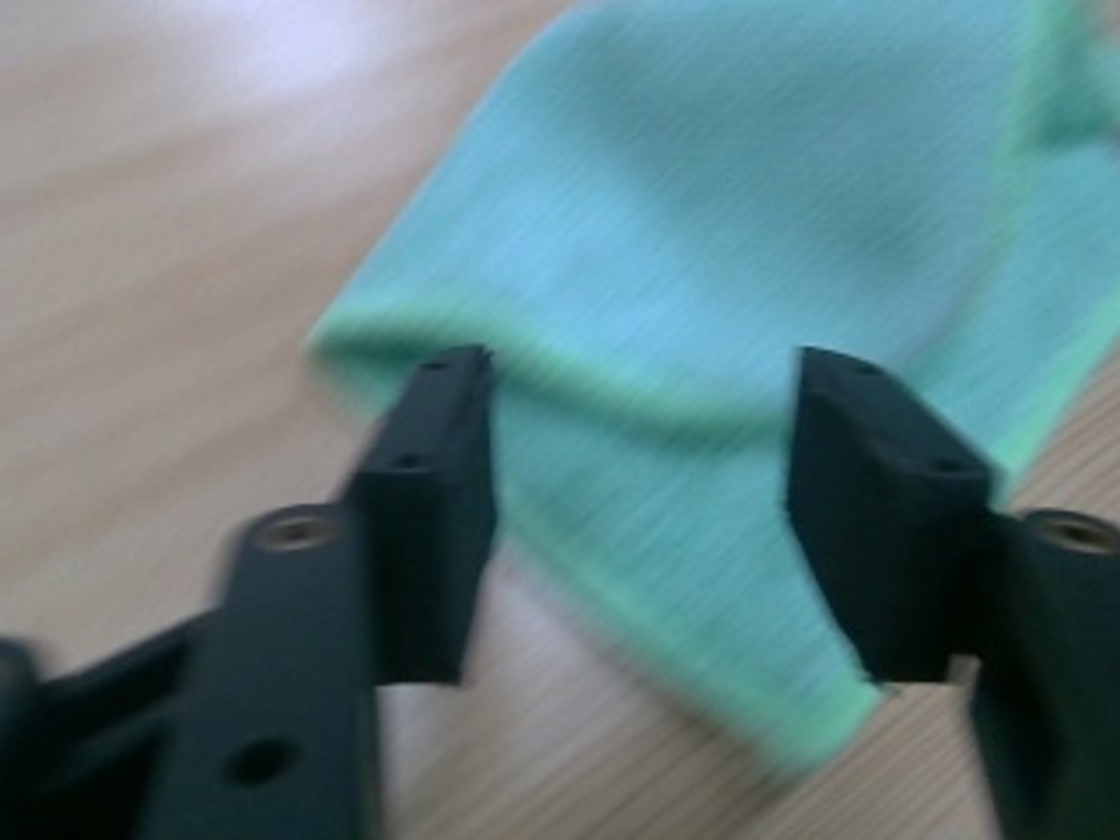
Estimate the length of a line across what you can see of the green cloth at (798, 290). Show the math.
Real span ≈ 13.7 cm
Endpoints: (507, 74), (1027, 460)
Apparent span = √((1027 − 507)² + (460 − 74)²) = 648 px
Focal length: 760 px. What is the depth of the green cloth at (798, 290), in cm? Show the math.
Depth = focal length × real span ÷ apparent span = 760 × 13.7 ÷ 648 = 16.1 cm
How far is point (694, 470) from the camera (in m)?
0.14
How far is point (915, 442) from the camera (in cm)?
8.2
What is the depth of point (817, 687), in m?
0.13
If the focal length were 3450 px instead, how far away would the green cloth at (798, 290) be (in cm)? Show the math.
Depth = focal length × real span ÷ apparent span = 3450 × 13.7 ÷ 648 = 72.9 cm
